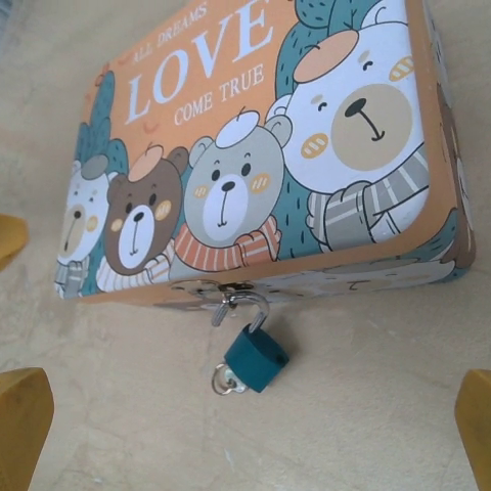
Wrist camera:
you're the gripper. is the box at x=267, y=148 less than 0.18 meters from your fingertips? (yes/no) Yes.
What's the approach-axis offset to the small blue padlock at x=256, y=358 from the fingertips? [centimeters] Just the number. 6.6
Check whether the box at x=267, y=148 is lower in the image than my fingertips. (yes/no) No.
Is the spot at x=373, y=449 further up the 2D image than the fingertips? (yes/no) No.
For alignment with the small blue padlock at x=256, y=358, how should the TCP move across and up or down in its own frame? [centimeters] right by 0.1 / down by 5.2
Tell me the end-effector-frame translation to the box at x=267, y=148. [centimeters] right by 0.4 / up by 4.2 / forward by 6.0
